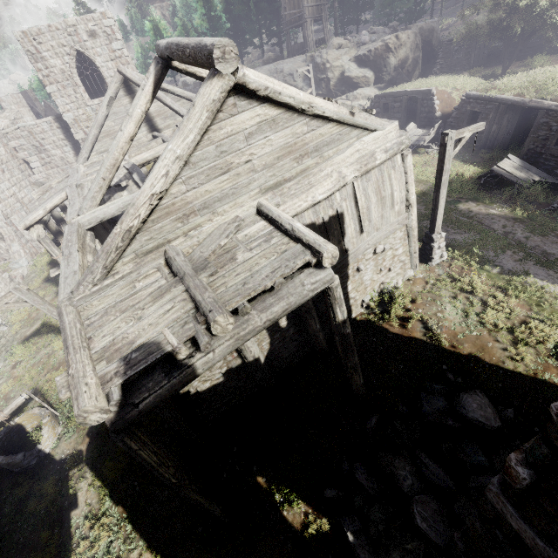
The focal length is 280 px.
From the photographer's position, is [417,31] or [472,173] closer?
[472,173]

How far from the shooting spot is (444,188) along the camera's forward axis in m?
9.62

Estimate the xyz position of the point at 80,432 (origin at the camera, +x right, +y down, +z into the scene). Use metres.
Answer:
(-7.48, 5.80, 10.52)

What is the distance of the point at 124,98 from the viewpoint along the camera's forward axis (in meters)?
15.0

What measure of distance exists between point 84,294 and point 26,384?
469 inches

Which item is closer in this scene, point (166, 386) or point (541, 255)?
point (166, 386)

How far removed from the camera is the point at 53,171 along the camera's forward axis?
23141 millimetres

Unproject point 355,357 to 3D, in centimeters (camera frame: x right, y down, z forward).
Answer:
(190, 194, 695)

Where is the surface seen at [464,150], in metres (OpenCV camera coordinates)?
(11.80, -8.19, 17.77)

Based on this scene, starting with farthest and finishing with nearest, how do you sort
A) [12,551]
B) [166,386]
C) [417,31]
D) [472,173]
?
[417,31] → [472,173] → [12,551] → [166,386]

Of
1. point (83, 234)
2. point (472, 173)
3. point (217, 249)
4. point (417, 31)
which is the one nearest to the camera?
point (217, 249)

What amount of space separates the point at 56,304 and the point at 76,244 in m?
12.4

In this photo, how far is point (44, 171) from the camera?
75.4ft

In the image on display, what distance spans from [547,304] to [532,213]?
17.1 feet

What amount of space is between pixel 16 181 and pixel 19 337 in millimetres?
13332

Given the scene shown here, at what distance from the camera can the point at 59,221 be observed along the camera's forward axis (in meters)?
16.0

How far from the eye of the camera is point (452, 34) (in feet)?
83.3

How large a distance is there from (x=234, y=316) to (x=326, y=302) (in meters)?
2.08

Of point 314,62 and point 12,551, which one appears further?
point 314,62

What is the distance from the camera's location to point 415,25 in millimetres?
26188

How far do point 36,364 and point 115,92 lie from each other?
46.9 ft

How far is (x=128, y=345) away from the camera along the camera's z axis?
15.1 ft

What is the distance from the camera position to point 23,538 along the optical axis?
8.86 meters
